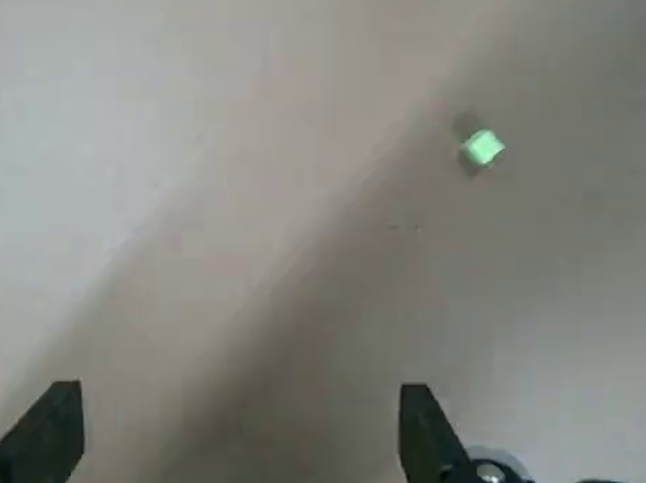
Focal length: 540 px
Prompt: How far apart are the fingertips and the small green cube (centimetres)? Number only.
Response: 37.0

